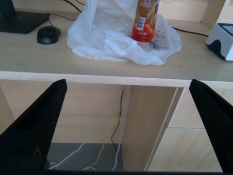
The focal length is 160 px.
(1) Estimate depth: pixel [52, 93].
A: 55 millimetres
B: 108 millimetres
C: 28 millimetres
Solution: B
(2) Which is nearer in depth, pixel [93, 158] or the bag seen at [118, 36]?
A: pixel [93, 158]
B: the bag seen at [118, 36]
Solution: B
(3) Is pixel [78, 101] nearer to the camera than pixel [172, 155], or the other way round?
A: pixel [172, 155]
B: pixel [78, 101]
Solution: A
